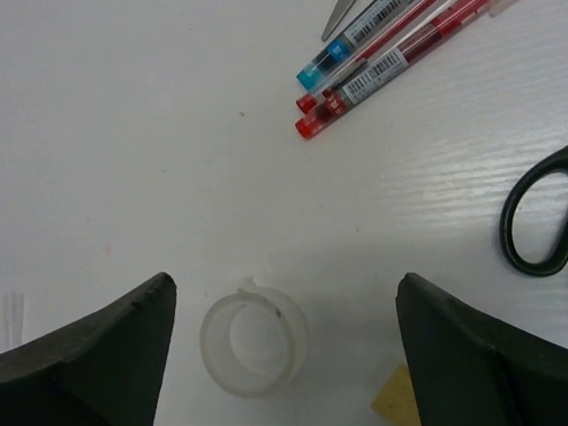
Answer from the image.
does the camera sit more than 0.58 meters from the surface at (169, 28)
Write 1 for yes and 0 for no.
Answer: 0
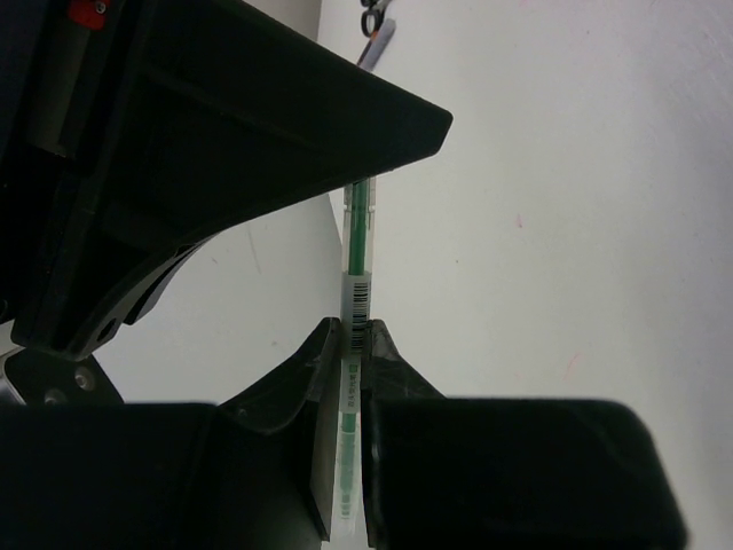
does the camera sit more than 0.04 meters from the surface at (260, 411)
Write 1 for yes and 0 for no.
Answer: 1
